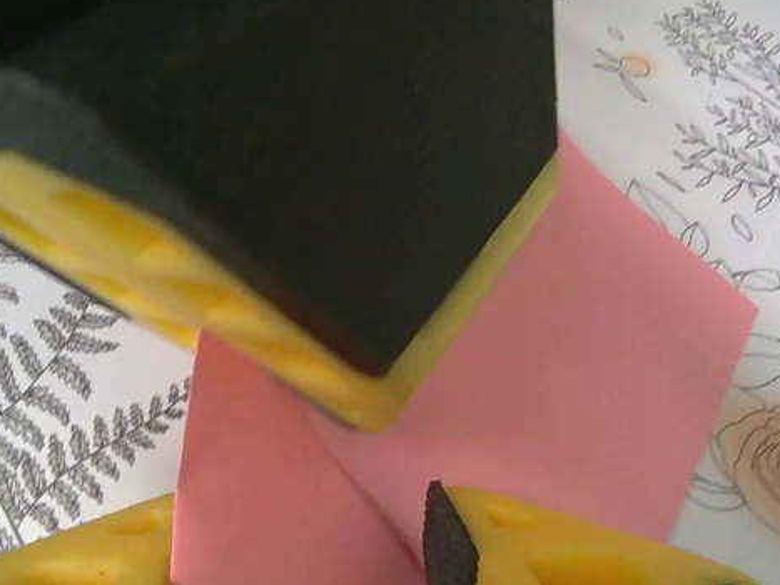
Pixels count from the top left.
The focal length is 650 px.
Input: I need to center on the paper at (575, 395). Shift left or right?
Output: right
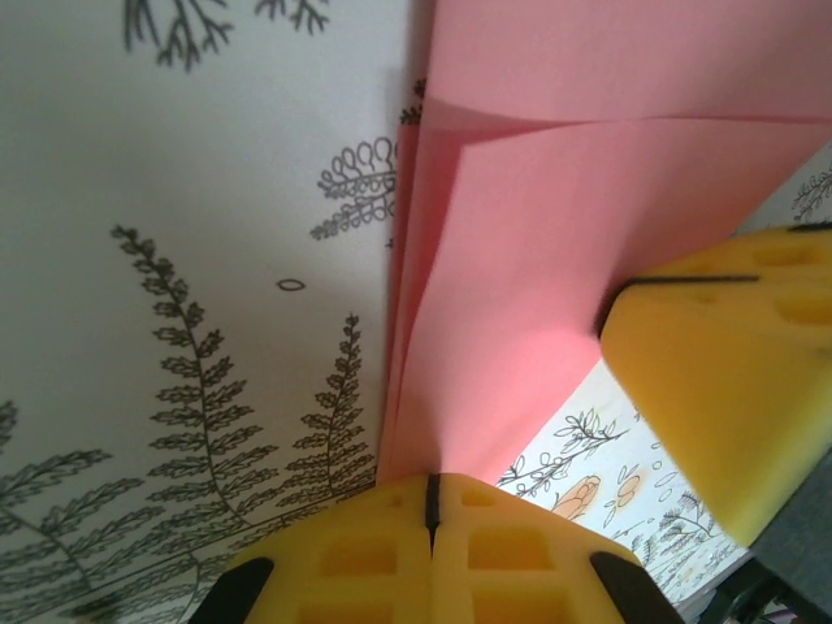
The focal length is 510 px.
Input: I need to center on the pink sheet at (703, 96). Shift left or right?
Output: right
